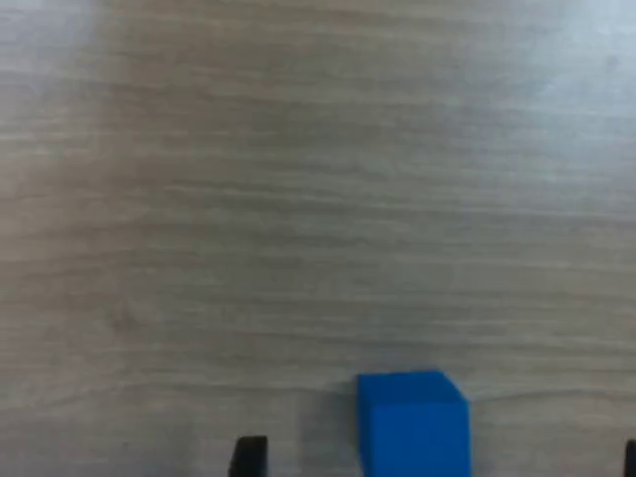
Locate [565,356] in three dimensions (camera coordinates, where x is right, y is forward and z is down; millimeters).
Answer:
(75, 184, 35)

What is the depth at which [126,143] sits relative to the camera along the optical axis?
0.165m

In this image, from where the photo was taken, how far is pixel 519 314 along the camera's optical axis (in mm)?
181

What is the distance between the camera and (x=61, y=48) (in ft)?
0.528

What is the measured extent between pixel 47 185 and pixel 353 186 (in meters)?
0.083

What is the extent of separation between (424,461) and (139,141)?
11.2cm

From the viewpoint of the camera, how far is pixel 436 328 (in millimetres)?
179

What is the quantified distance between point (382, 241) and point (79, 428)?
0.099 metres

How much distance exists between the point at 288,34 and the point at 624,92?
99 mm

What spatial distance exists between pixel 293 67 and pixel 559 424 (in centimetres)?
13.2

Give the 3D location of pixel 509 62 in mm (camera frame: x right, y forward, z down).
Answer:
(55, 174, -51)

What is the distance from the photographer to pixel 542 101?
6.92 inches

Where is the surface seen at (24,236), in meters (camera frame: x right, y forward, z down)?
(-0.078, 0.164, -0.001)

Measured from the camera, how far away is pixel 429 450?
15.3cm

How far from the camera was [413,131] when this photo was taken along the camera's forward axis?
6.80 inches

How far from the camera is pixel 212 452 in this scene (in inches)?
6.90

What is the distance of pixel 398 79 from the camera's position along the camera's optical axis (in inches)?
6.73

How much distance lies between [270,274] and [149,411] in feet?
0.169
